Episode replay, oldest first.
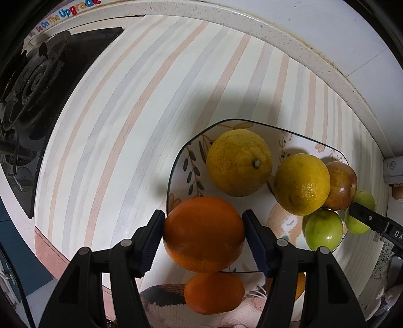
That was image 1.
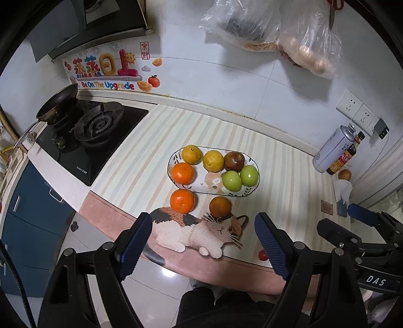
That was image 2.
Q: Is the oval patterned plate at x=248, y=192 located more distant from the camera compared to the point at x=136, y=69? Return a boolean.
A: False
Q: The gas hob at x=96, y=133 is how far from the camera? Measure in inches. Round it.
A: About 20in
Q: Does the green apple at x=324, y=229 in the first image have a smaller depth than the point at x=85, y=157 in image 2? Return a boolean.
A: True
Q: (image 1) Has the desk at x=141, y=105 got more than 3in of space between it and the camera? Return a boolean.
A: True
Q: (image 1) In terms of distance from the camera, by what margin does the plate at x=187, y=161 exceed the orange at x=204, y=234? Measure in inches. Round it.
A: About 2in
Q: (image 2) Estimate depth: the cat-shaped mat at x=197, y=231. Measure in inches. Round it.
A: About 15in
